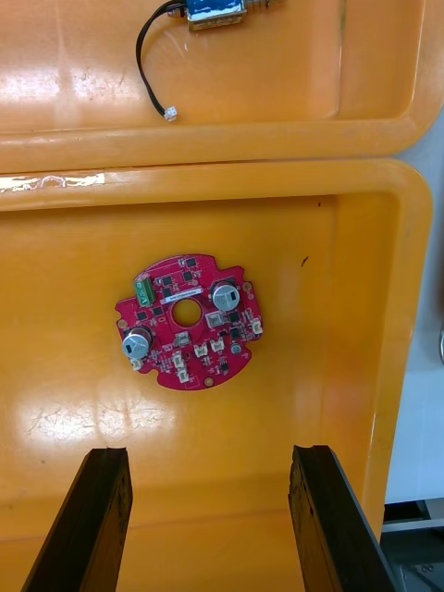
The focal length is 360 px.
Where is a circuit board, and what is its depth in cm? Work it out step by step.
Location: (148, 329)
Edges: (122, 340), (257, 304)
Span in pixels = sqrt((257 - 122)^2 + (340 - 304)^2) = 140 px
Physical span: about 8.9 cm
Depth = focal length * physical span / span in pixels = 360 * 8.9 / 140 = 22.9 cm
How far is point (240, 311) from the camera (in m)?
0.24
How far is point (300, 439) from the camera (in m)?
0.29
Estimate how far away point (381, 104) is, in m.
0.17
